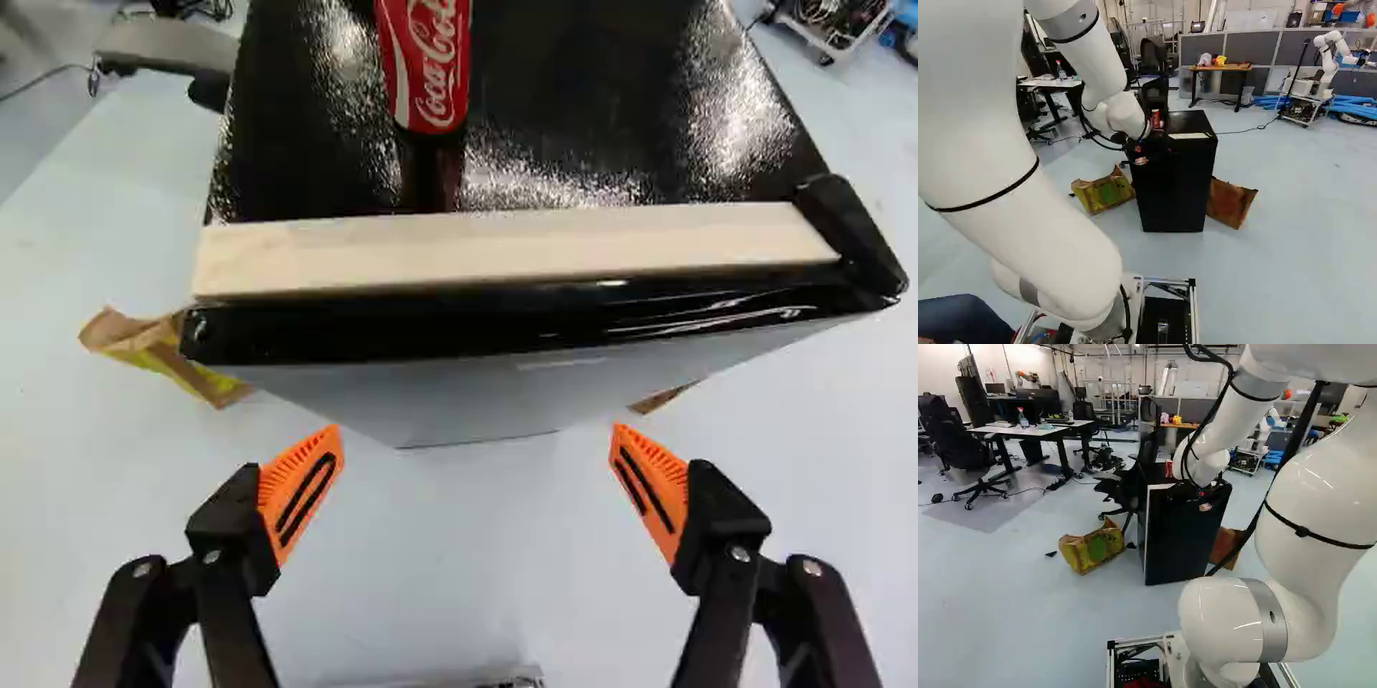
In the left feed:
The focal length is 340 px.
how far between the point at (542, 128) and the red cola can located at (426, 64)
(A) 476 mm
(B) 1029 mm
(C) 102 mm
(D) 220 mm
(C)

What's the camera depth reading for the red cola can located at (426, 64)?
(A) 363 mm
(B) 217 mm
(B)

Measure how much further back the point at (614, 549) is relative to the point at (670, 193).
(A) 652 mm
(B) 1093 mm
(A)

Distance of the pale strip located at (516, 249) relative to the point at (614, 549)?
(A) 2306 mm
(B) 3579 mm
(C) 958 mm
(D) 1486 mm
(C)

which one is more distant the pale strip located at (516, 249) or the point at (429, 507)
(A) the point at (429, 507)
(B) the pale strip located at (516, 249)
(A)

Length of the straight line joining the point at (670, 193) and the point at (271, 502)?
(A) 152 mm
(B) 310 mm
(B)

